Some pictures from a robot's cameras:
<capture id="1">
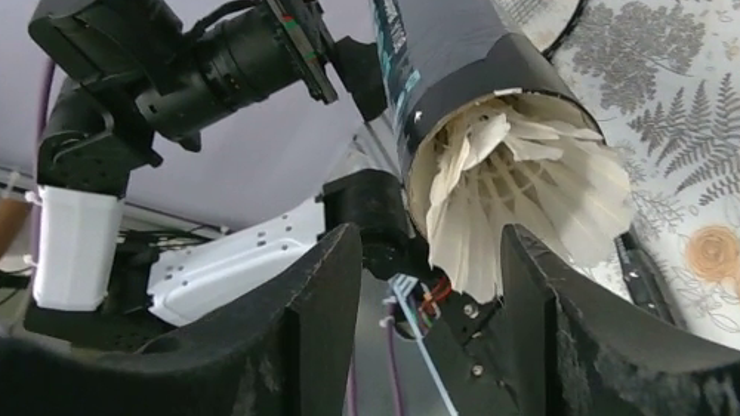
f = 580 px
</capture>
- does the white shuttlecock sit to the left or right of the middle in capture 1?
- right
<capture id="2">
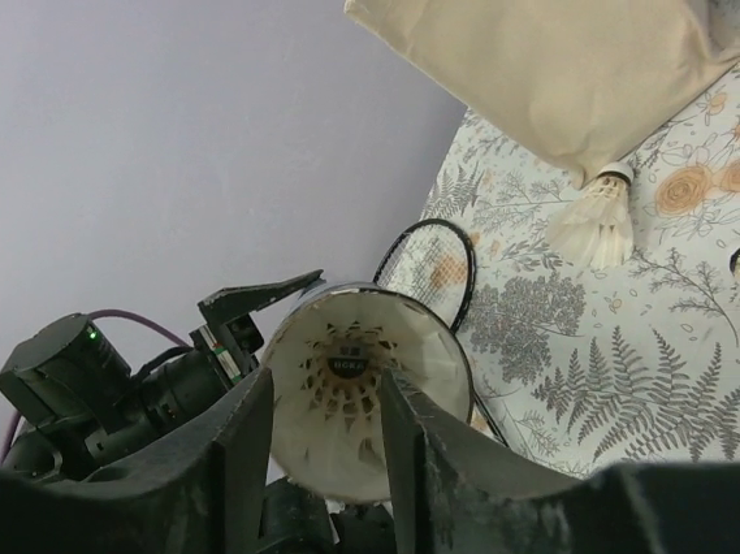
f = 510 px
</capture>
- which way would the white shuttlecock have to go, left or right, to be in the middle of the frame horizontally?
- left
